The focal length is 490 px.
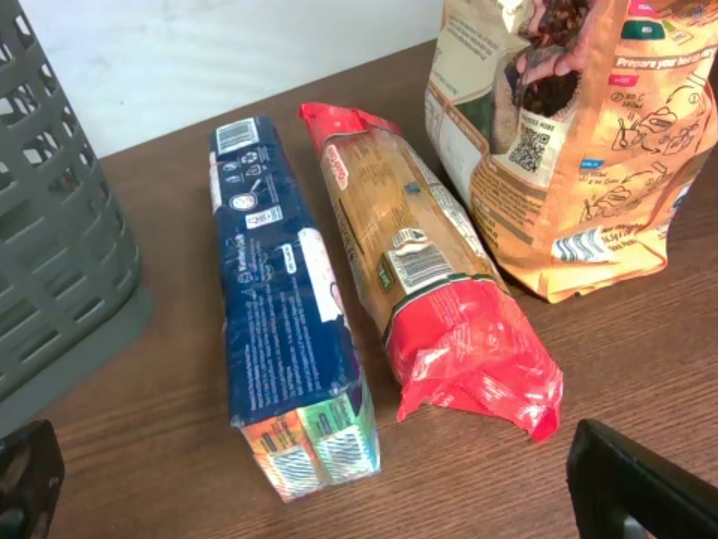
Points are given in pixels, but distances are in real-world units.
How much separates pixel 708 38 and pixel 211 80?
1.602ft

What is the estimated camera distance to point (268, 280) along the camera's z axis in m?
0.238

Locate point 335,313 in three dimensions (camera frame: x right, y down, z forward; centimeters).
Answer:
(-1.1, 2.0, 21.7)

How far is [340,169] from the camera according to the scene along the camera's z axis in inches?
13.70

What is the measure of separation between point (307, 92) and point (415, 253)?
37.2cm

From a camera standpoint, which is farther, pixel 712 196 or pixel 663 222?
pixel 712 196

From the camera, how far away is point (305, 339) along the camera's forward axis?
0.678ft

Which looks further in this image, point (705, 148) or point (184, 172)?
point (184, 172)

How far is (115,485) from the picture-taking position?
25.2 centimetres

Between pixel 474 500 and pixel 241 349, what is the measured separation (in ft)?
0.403

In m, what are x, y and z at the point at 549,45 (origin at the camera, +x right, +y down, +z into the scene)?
(0.086, -0.102, 0.227)

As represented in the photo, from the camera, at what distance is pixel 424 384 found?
22.1cm

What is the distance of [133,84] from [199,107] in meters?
0.076

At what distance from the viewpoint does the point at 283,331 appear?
21.2 cm

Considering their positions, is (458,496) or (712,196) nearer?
(458,496)

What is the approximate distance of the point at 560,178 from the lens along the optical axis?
0.245m

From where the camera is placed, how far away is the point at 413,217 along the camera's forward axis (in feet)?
0.987

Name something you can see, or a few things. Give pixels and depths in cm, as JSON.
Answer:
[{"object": "red-ended pasta packet", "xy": [422, 285], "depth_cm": 25.1}, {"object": "blue packet", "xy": [287, 306], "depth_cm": 22.3}]
